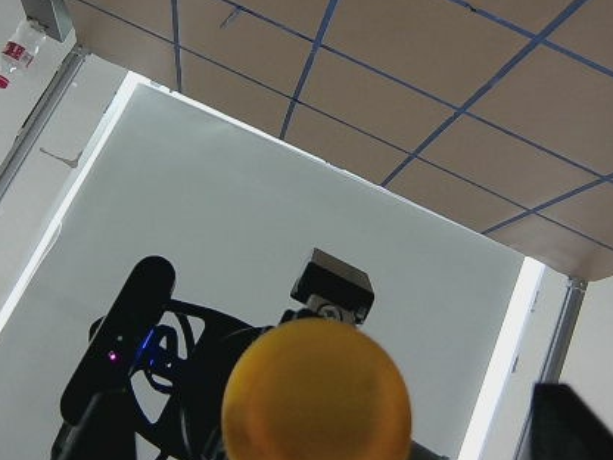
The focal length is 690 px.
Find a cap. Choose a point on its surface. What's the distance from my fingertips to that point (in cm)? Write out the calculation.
Where the fingertips would meet: pixel (328, 406), depth ≈ 16.0 cm
Cap: pixel (316, 401), depth ≈ 15.7 cm
Forward = object depth − fingertip depth = 15.7 − 16.0 = -0.3 cm
Right of the fingertips ≈ -0.3 cm
Down from the fingertips ≈ -0.2 cm
Straight-line distance = √(forward² + right² + down²) = √((-0.3)² + (-0.3)² + (-0.2)²) = 0.5 cm
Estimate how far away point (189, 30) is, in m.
1.176
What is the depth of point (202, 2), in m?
1.060
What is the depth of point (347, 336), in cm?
16.3
